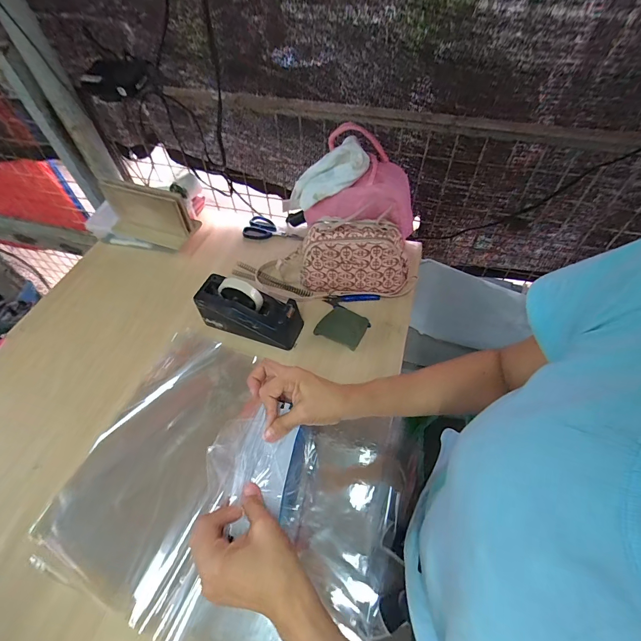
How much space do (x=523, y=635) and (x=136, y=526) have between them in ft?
1.84

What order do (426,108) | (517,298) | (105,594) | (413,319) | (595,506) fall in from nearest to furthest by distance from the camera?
(595,506) < (105,594) < (426,108) < (517,298) < (413,319)

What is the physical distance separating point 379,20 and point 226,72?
0.33 metres

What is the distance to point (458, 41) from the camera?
0.66 m

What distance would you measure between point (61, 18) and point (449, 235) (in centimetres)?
103.5

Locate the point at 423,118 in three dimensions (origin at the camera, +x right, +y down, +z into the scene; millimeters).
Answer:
(206, -406, 693)

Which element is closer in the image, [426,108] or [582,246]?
[426,108]

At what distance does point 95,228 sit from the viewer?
912 millimetres

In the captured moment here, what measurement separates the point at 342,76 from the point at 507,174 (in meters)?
0.42

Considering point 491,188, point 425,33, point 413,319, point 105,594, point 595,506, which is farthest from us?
point 413,319

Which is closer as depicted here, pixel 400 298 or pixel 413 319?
pixel 400 298

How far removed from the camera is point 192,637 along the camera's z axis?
0.45m

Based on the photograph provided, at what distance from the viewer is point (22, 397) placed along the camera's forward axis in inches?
26.42

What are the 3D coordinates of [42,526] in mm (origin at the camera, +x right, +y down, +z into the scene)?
(-437, 324, 541)

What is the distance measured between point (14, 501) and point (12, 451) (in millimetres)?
90

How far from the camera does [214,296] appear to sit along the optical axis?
0.69 metres

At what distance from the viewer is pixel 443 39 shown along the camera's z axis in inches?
25.96

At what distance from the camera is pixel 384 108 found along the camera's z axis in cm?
73.6

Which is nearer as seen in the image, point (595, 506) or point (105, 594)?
point (595, 506)

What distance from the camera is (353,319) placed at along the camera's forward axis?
2.359ft

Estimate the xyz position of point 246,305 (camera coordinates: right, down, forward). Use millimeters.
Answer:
(-146, -30, 678)

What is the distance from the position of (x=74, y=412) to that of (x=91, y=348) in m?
0.14

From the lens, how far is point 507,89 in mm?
686
